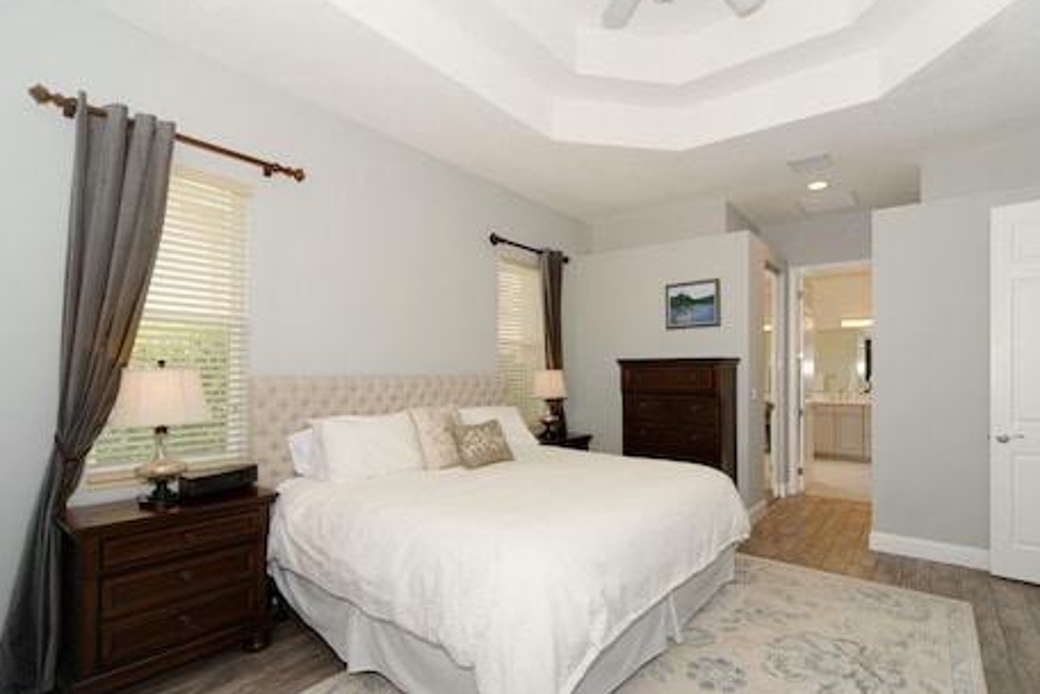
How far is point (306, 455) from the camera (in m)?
3.068
